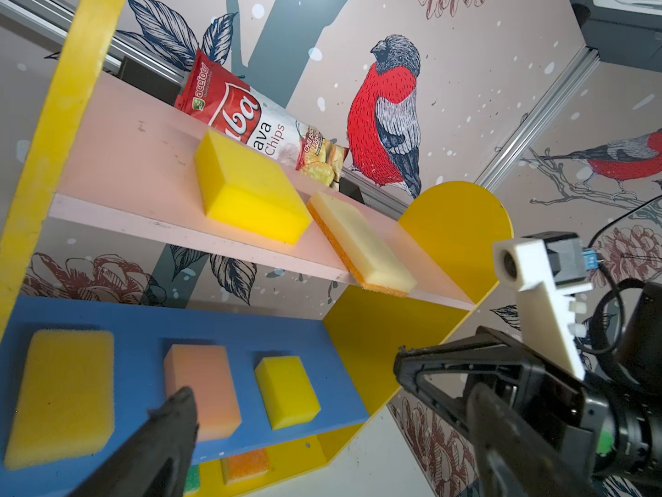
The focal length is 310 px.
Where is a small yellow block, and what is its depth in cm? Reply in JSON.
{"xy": [288, 391], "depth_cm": 43.6}
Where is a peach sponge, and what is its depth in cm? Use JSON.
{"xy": [204, 389], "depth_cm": 36.6}
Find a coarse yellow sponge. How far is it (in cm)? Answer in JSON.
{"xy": [63, 396], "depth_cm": 28.3}
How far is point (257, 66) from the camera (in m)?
0.470
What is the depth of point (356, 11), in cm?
49.1
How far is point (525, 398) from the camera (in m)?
0.195
